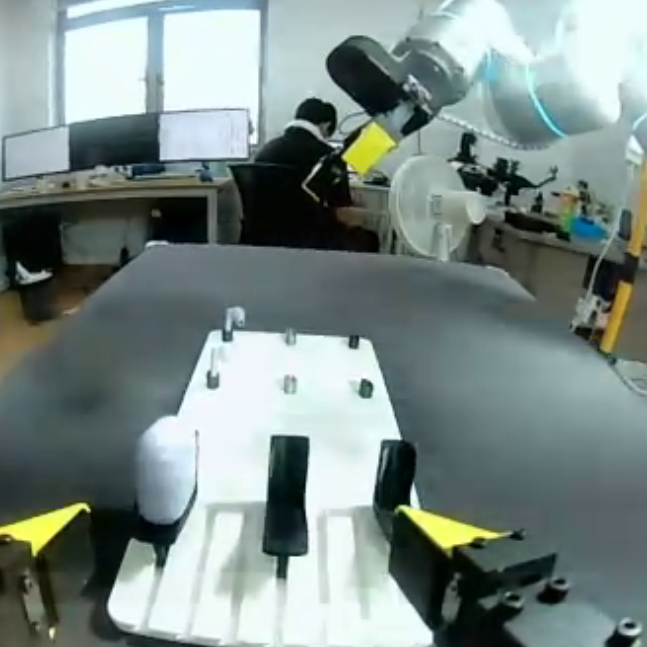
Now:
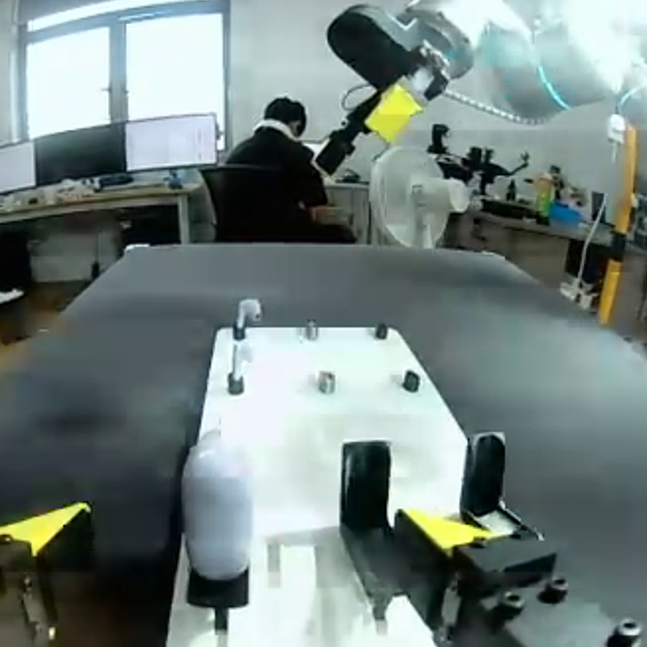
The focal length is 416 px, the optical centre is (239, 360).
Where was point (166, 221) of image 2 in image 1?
[196, 212]
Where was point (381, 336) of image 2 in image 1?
[353, 345]
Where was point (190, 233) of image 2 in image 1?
[218, 226]
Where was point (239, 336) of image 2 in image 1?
[227, 338]
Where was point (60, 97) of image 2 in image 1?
[96, 84]
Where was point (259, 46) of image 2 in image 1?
[294, 44]
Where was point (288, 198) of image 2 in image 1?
[314, 198]
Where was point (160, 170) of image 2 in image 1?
[193, 162]
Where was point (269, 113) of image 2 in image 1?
[300, 113]
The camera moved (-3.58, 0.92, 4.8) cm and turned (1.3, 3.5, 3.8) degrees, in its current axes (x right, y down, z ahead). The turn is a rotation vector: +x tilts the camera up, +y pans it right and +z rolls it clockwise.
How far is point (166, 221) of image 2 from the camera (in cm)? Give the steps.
Same point in image 1: (196, 212)
Lens distortion: too large to triangulate
Estimated depth ≈ 223.1 cm
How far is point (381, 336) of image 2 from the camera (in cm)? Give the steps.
Same point in image 1: (353, 345)
Lens distortion: small
Corrected for the turn = (353, 345) rotated by (-1.3, -3.5, -3.8) degrees = (325, 348)
Disparity in x = 325 - 381 = -56 px
Pixels from centre = 325 - 239 = 86 px
Depth = (focal length * move right - pixels from centre * move ahead) / disparity = (416 * (-3.58) - 86 * 4.8) / (-56) = (-1489.28 - 412.8) / (-56) = -1902.08 / (-56) = 34.0 cm
